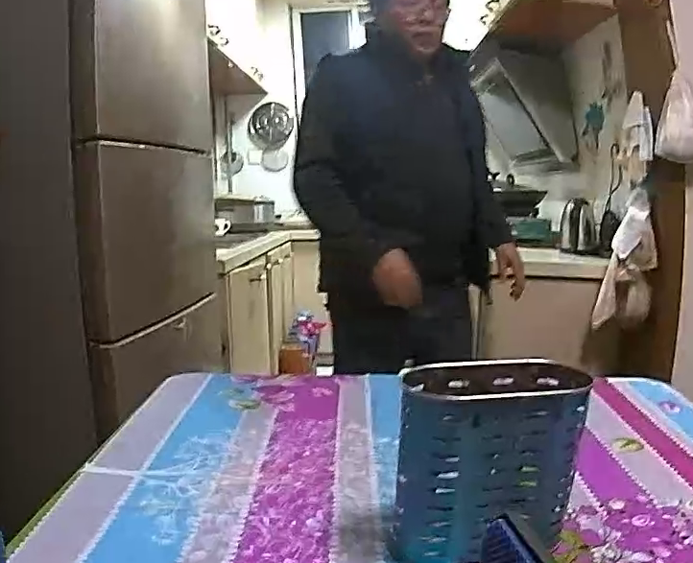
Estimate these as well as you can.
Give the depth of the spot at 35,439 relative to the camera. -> 97.6 cm
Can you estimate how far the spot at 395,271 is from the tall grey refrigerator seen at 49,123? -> 64.8 cm
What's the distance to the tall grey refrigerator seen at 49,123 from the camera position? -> 90.3 cm
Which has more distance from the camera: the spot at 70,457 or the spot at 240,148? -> the spot at 240,148
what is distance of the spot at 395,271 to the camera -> 99.7 cm
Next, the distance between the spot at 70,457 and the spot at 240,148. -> 296.0 cm
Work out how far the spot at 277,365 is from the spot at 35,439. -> 189.4 cm
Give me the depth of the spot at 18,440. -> 97.7 cm
